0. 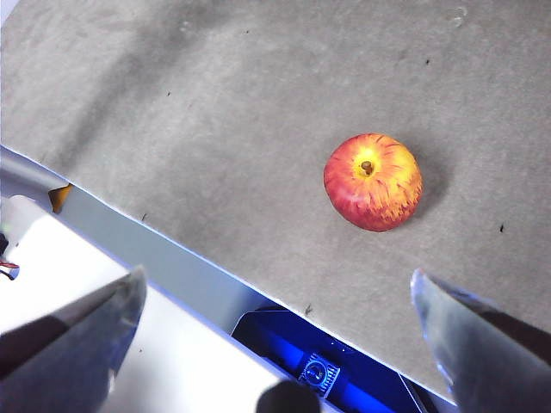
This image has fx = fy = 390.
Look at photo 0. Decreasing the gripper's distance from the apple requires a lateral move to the right.
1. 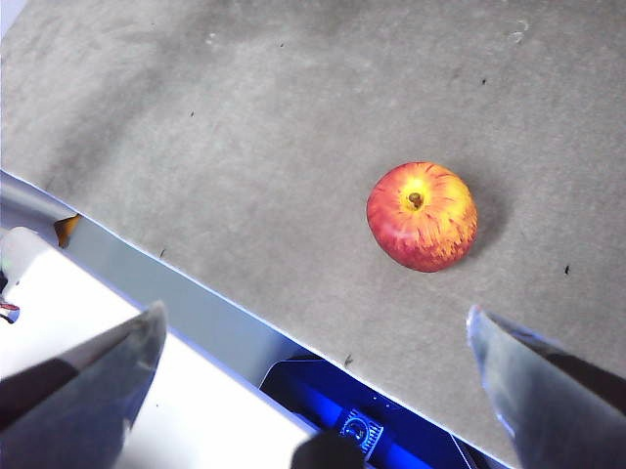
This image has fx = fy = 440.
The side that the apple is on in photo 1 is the right.
